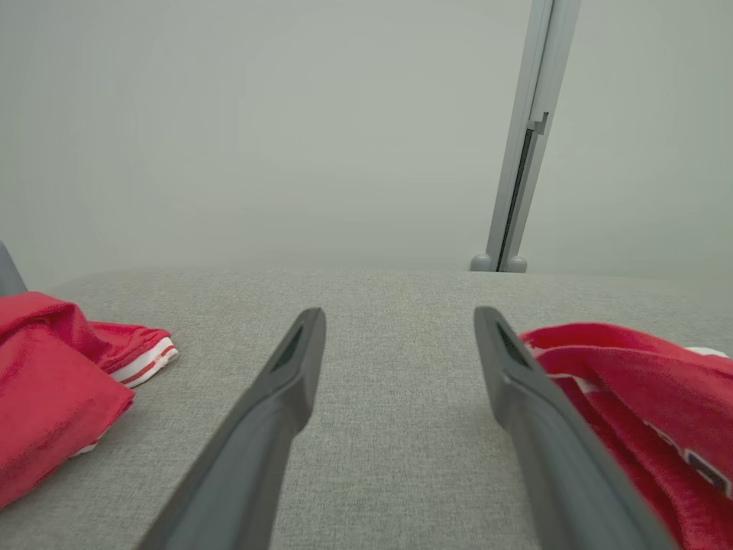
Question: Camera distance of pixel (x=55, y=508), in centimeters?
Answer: Pixel (x=55, y=508) sits about 18.4 cm away.

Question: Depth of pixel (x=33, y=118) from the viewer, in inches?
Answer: It's about 26.1 in away.

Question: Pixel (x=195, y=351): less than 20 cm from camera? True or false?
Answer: false

